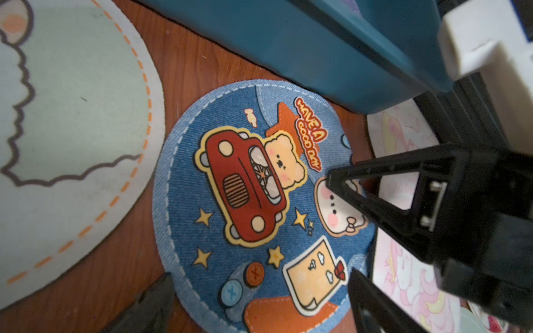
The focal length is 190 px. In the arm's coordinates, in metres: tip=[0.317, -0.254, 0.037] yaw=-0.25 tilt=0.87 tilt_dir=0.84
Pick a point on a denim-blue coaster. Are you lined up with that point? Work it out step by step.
Denim-blue coaster: pixel (263, 243)
Spot straight below the gripper: (244, 268)
Offset right in the picture ≈ 0.013 m
Offset up in the picture ≈ 0.014 m
Picture right, in the arm's axes = (cos(yaw), sin(yaw)) = (cos(-0.25), sin(-0.25)) = (0.969, -0.247)
Picture up, in the arm's axes = (-sin(yaw), cos(yaw)) = (0.247, 0.969)
Move = offset right * picture right + offset up * picture up = 0.013 * (0.969, -0.247) + 0.014 * (0.247, 0.969) = (0.016, 0.010) m
Target = tip + move = (0.317, -0.254) + (0.016, 0.010) = (0.333, -0.244) m
Distance to move = sqrt(0.016^2 + 0.010^2) = 0.019 m
Lined up (within 0.02 m)? 0.019 < 0.02, so yes
